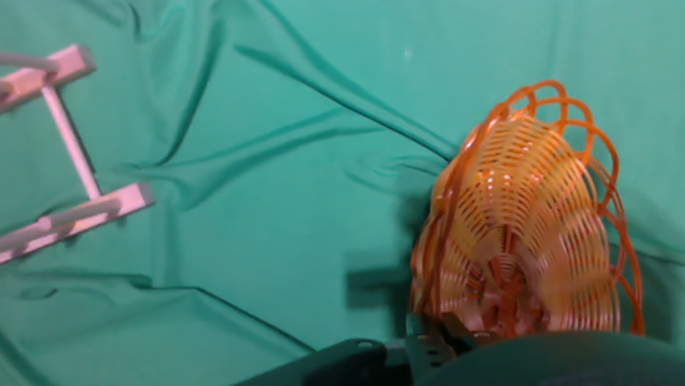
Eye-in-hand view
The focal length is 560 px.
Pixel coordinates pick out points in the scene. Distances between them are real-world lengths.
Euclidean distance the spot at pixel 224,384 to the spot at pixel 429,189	0.235 m
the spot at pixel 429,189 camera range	0.436 m
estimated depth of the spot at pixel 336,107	0.433 m
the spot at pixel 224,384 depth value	0.472 m
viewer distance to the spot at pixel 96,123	0.452 m
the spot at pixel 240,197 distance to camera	0.450 m
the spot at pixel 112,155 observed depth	0.453 m
